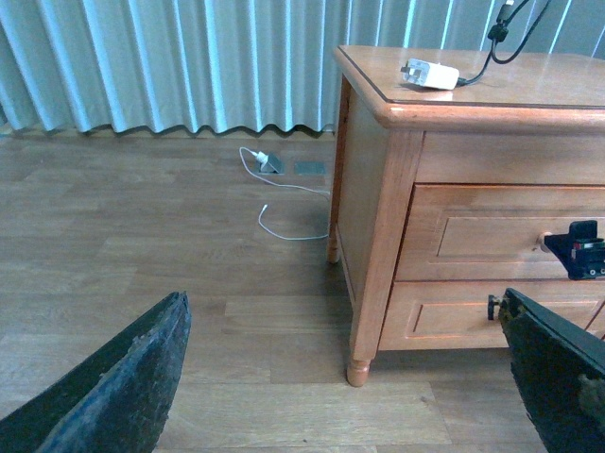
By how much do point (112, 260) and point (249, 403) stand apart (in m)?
0.549

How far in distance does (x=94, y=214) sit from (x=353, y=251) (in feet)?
2.863

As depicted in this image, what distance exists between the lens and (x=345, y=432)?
602 mm

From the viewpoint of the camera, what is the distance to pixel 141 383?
0.077 meters

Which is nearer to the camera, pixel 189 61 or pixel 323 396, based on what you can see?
pixel 323 396

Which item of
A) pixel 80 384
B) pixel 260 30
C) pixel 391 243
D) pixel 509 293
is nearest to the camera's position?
pixel 80 384

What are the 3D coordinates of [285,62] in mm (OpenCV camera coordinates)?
(-66, -693, 1535)

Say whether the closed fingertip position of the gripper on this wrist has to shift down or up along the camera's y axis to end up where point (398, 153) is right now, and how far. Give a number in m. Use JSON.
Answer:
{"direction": "up", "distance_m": 0.106}

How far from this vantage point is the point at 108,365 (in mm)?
71

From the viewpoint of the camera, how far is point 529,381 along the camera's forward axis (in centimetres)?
8.6

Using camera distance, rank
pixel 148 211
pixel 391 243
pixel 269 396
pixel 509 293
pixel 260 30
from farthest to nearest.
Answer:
pixel 260 30 > pixel 148 211 > pixel 269 396 > pixel 391 243 > pixel 509 293

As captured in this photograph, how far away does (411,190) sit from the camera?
435 mm

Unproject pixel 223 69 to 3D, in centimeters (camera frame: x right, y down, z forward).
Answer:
(-32.6, -67.5, 155.6)

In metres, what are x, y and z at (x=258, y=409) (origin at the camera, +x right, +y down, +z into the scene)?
(-0.074, 0.299, 0.633)

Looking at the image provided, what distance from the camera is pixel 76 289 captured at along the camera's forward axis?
0.870m

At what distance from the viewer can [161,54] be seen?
4.917ft

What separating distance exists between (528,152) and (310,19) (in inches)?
51.70

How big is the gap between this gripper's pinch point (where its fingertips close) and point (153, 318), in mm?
46

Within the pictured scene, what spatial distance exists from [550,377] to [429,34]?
1.702m

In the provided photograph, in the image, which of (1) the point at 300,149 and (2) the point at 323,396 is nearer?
(2) the point at 323,396

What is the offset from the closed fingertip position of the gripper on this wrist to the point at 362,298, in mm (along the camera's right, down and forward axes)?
(77, 73, 433)

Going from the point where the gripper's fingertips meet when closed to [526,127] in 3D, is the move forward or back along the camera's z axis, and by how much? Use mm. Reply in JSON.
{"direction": "forward", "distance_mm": 280}

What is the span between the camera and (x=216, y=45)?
1.486 meters

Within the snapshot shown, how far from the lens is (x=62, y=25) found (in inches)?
55.38

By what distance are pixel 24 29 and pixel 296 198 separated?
122.3 cm

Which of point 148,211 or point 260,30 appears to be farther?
point 260,30

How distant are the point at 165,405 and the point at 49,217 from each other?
1.246m
